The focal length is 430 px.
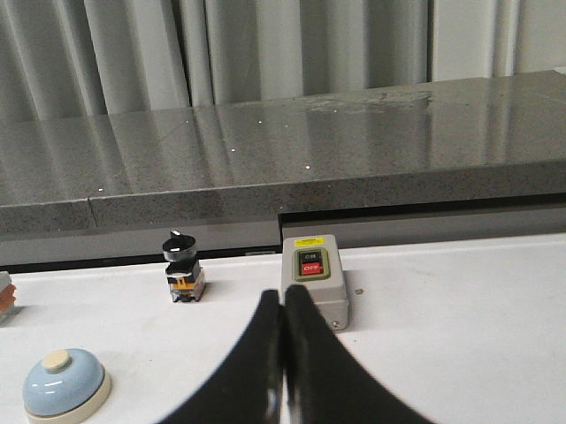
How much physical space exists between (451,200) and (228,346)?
296mm

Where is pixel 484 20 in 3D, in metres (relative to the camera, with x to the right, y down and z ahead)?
(0.465, -0.413, 1.002)

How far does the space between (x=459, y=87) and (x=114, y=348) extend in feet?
2.84

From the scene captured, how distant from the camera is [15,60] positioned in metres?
1.10

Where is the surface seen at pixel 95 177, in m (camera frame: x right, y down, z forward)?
(-0.256, -0.034, 0.607)

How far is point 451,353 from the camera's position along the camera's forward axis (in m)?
0.36

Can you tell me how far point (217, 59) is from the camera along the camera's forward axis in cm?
105.0

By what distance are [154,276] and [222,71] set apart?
0.67 metres

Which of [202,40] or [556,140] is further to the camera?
[202,40]

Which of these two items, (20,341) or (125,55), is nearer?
(20,341)

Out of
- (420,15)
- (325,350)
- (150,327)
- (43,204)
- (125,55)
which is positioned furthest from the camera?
(125,55)

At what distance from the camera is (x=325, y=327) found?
3.55 inches

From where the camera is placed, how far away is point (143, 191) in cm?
52.9

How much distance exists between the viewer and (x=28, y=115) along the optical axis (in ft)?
3.82

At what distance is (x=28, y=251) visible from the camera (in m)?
0.57

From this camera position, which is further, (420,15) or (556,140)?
(420,15)

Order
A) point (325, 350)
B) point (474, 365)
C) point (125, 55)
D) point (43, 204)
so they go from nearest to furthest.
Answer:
point (325, 350)
point (474, 365)
point (43, 204)
point (125, 55)

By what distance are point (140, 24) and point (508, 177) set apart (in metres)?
0.89

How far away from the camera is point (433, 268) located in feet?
1.59

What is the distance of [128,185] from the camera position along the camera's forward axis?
0.55m

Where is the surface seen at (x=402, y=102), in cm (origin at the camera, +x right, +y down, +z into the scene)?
(24.4, -19.7, 87.0)

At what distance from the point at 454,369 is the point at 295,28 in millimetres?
878

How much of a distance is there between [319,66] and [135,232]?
737 mm
